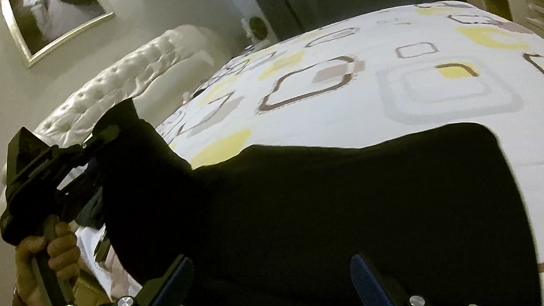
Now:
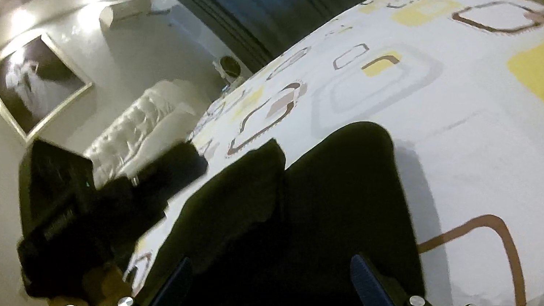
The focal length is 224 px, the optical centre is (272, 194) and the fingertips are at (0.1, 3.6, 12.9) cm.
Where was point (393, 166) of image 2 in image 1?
[515, 182]
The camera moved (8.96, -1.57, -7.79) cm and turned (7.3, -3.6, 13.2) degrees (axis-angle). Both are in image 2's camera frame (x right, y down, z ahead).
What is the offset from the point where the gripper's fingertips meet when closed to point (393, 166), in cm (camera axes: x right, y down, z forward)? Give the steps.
Match in image 1: (515, 182)
Lens distortion: too large to triangulate
Depth by eye ≈ 16.3 cm
Right of the camera ≈ 9.9 cm
Down from the camera ≈ -2.3 cm
From the fingertips = (right, down, depth) − fingertips = (9.9, -2.3, 16.3) − (0.1, 3.6, 12.9) = (9.8, -5.9, 3.4) cm
Between the fingers? no
